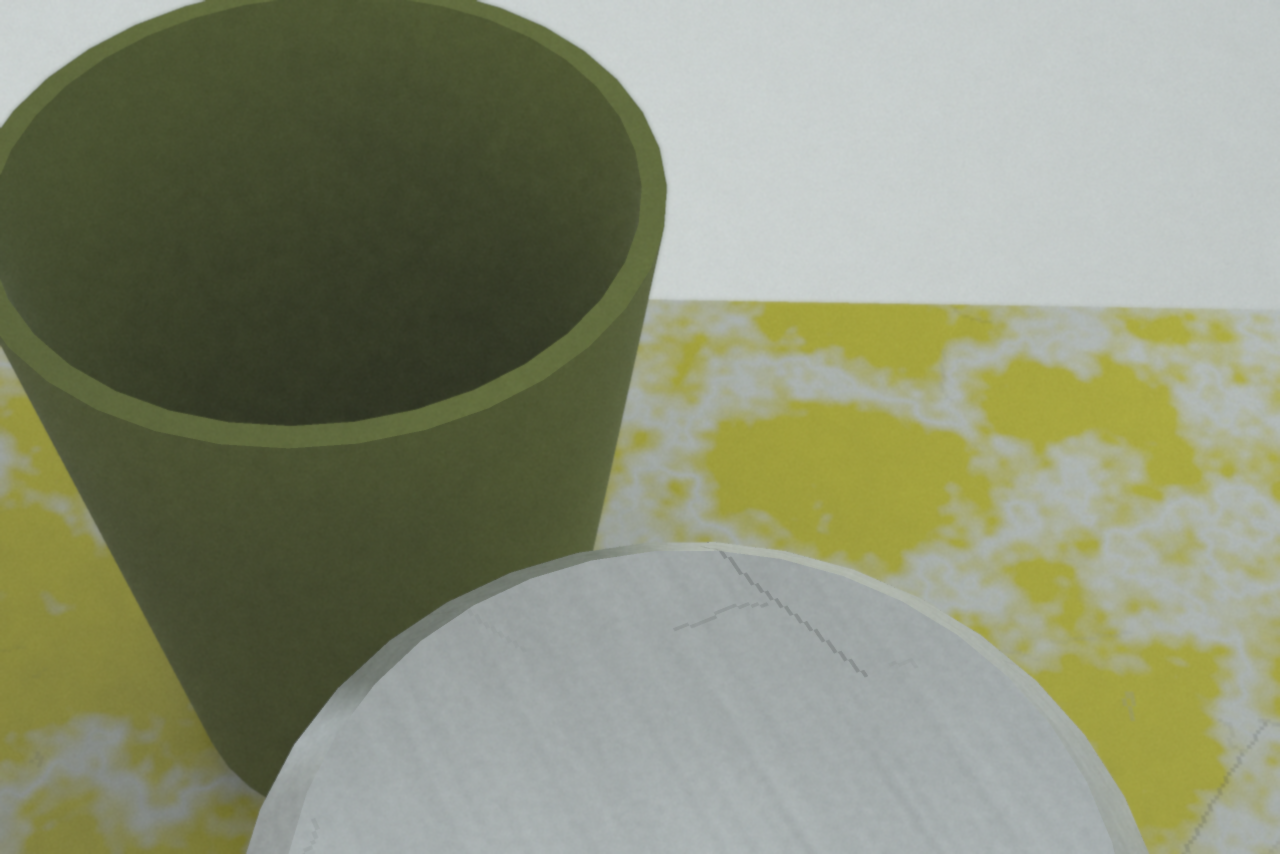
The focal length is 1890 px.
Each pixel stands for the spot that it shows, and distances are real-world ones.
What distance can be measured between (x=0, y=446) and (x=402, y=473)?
14.3cm

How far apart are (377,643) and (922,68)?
121.9cm

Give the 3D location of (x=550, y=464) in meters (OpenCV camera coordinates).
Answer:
(-0.010, 0.004, 0.213)

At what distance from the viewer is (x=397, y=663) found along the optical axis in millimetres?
142

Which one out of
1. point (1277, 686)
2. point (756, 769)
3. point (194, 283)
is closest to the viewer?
point (756, 769)

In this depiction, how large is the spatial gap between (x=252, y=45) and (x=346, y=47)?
0.039ft

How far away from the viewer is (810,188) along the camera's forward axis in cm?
129.3

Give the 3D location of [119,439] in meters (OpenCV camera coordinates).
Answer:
(-0.054, 0.001, 0.196)

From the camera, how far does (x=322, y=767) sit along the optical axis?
5.33 inches

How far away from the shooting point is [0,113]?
1.322 m

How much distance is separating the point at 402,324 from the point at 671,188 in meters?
1.026

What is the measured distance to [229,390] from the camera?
0.272m

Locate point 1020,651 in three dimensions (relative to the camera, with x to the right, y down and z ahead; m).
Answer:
(0.059, 0.035, 0.293)

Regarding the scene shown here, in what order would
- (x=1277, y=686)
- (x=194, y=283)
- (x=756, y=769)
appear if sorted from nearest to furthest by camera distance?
(x=756, y=769)
(x=194, y=283)
(x=1277, y=686)

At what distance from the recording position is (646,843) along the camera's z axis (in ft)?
0.433

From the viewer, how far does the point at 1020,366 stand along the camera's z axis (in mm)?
334

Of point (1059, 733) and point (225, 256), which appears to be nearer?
point (1059, 733)

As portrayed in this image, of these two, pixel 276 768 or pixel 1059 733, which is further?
pixel 276 768

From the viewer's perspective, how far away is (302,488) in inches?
7.72

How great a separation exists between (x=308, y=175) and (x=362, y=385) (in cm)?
3.8

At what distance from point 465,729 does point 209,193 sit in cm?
13.4

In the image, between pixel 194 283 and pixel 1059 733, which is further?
pixel 194 283

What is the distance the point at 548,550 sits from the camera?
230 mm
